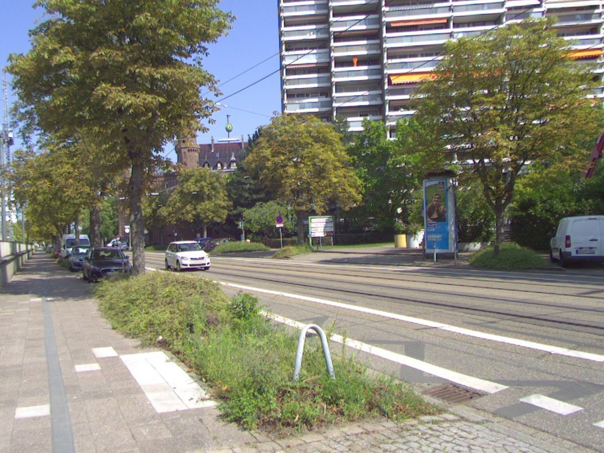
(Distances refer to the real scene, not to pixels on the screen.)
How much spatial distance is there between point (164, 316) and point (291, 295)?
4985mm

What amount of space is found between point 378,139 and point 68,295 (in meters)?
40.1

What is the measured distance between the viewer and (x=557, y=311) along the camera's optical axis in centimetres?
874

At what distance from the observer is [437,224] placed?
83.6 feet

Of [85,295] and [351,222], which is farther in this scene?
[351,222]

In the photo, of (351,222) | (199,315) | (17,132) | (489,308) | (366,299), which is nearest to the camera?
(199,315)

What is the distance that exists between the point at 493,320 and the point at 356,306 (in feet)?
8.50

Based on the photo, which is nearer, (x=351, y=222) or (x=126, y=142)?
(x=126, y=142)

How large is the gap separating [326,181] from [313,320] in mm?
28350

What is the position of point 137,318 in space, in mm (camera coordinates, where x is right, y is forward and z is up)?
(-2651, 7708, -1430)

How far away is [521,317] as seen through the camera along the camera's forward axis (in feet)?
28.1

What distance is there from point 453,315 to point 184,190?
55753mm

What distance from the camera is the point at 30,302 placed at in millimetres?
11259

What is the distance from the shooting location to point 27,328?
7.68 meters

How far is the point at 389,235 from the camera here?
4136cm

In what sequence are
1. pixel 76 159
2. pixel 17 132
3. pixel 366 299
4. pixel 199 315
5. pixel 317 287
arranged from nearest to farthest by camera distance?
pixel 199 315
pixel 366 299
pixel 317 287
pixel 76 159
pixel 17 132

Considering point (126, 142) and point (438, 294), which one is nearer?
point (438, 294)

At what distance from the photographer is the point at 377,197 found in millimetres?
47111

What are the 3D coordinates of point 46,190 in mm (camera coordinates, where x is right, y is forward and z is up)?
(-12113, 22240, 1705)

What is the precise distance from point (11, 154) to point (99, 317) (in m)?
17.2

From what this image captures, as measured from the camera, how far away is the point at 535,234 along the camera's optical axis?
1057 inches

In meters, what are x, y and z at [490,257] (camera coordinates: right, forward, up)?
(7.21, 20.45, -1.17)

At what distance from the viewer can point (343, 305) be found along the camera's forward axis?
10361 mm
